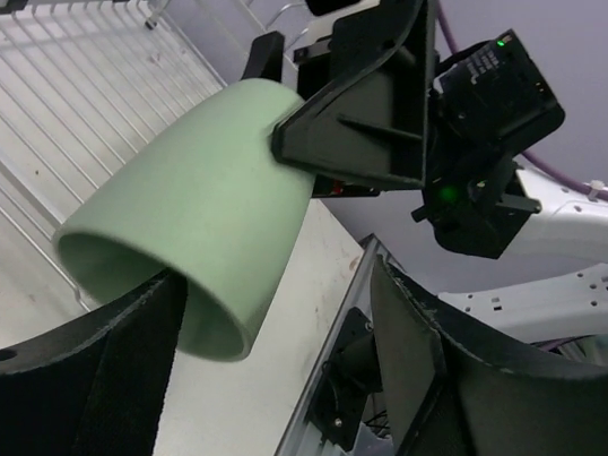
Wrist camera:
The green cup near (x=193, y=223) lies at roughly 0.13 metres from the camera.
Pixel (x=250, y=69) lies at roughly 0.26 metres from the camera.
Pixel (x=453, y=259) lies at roughly 0.80 metres from the camera.
